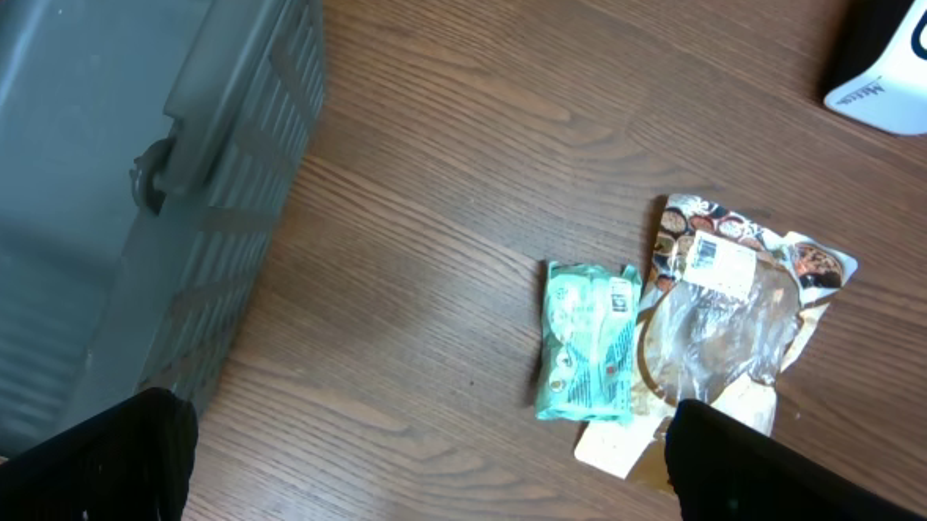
Query: Shift the hand to face the grey basket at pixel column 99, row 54: how much over and up or down? Give it in centimeters. A rough figure will do. Don't use digits.
Result: Left twenty-four centimetres, up three centimetres.
Query: L/R offset to the teal packet from the tips? Give it in centimeters. A rough figure will do. Don't use digits.
Result: Right thirteen centimetres.
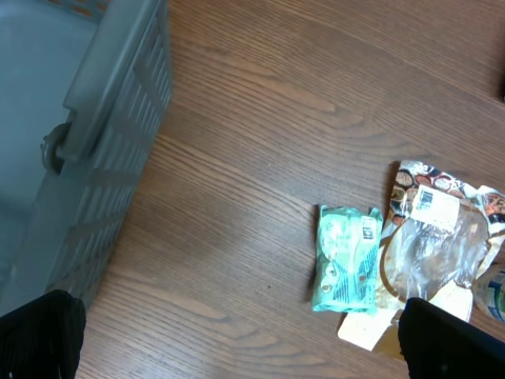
Query: Shift the hand to face the grey basket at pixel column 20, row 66: how much over and up or down? Give it in centimeters. A rough figure will do. Don't use digits.
Result: Left twenty-four centimetres, up three centimetres.
Query: L/R offset to the teal packet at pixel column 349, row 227 from the tips? Give it in centimeters. A rough figure will do. Don't use digits.
Result: Right thirteen centimetres.
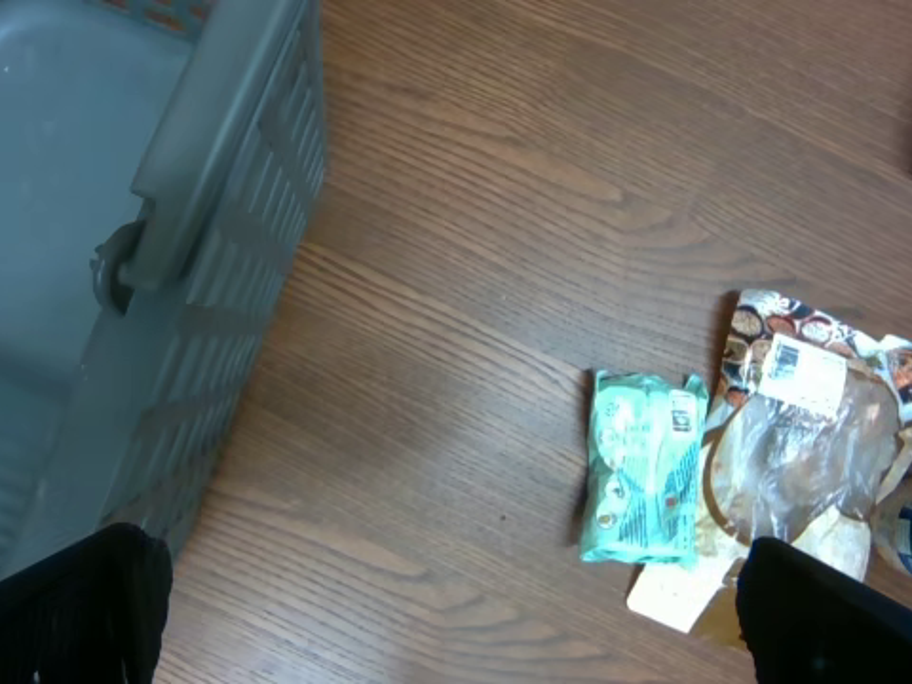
Query: Shift the hand to face the grey basket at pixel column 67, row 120: how much over and up or down? Give it in centimeters. A rough figure will do. Don't use digits.
Result: Left twenty-four centimetres, up three centimetres.
Query: L/R offset to the teal packet from the tips? Give it in centimeters. A rough figure will do. Don't use digits.
Result: Right thirteen centimetres.
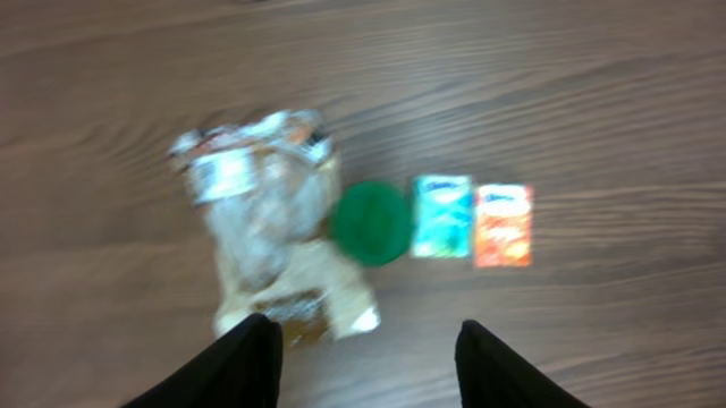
Query: L/R offset to the pale green packet from the tips? Give it in centimeters. A rough figure will do. Don't use digits.
Result: Right seven centimetres.
